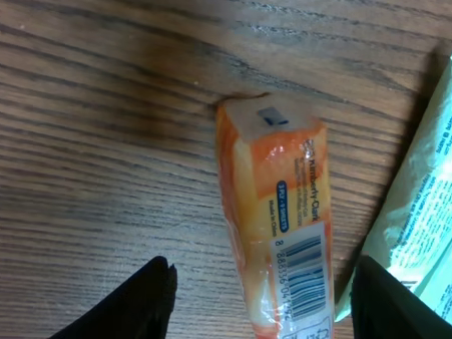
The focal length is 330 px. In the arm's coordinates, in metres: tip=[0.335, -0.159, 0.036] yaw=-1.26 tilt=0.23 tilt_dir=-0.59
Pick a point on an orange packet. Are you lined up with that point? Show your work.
Orange packet: at (271, 134)
Spot straight below the gripper: (255, 275)
Error right in the image ≈ 0.001 m
Error up in the image ≈ 0.044 m
Image right, in the arm's axes = (cos(yaw), sin(yaw)) = (cos(-1.26), sin(-1.26)) = (0.306, -0.952)
Image up, in the arm's axes = (-sin(yaw), cos(yaw)) = (0.952, 0.306)
Move = error right · image right + error up · image up = 0.001 · (0.306, -0.952) + 0.044 · (0.952, 0.306) = (0.042, 0.013) m
Goal = tip + move = (0.335, -0.159) + (0.042, 0.013) = (0.377, -0.146) m
Length of the move = √(0.042² + 0.013²) = 0.044 m
Lined up (within 0.02 m)? 0.044 ≥ 0.02, so no
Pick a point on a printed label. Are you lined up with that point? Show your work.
Printed label: at (298, 250)
Spot straight below the gripper: (255, 275)
Error right in the image ≈ 0.009 m
Error up in the image ≈ 0.013 m
Image right, in the arm's axes = (cos(yaw), sin(yaw)) = (cos(-1.26), sin(-1.26)) = (0.306, -0.952)
Image up, in the arm's axes = (-sin(yaw), cos(yaw)) = (0.952, 0.306)
Move = error right · image right + error up · image up = 0.009 · (0.306, -0.952) + 0.013 · (0.952, 0.306) = (0.015, -0.005) m
Goal = tip + move = (0.335, -0.159) + (0.015, -0.005) = (0.350, -0.164) m
Length of the move = √(0.015² + (-0.005)²) = 0.016 m
Lined up (within 0.02 m)? 0.016 < 0.02, so yes
